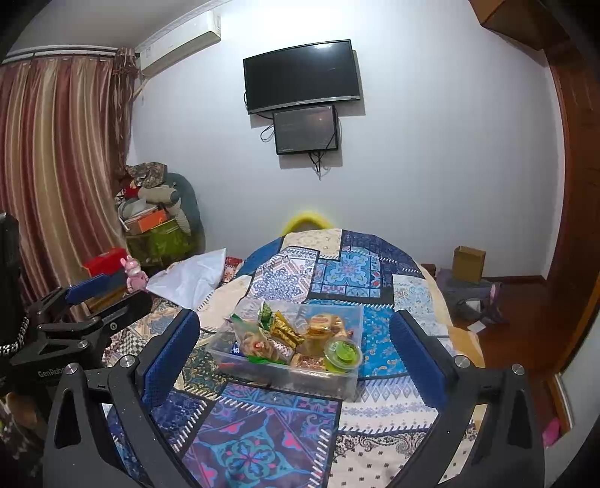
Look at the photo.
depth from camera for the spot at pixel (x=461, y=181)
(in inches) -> About 45.5 in from the camera.
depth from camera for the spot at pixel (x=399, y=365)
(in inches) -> About 13.2 in from the camera.
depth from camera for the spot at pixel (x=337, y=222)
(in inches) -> About 60.0 in from the camera.
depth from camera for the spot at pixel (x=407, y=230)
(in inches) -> About 55.2 in from the camera.
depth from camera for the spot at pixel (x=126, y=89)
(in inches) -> About 52.6 in from the camera.
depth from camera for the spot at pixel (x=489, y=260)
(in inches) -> About 50.3 in from the camera.
